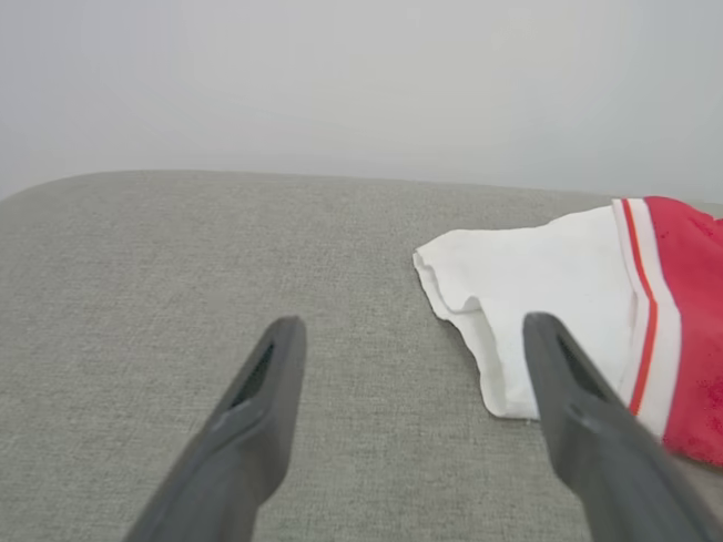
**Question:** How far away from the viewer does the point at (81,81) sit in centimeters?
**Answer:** 57.0cm

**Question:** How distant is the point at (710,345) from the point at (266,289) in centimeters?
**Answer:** 20.9cm

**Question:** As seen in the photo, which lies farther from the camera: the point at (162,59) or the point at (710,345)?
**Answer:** the point at (162,59)

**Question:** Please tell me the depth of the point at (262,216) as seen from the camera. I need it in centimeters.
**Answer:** 36.9cm

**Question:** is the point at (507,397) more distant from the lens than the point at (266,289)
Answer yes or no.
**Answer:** no

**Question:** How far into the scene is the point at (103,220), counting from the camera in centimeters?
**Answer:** 38.2cm

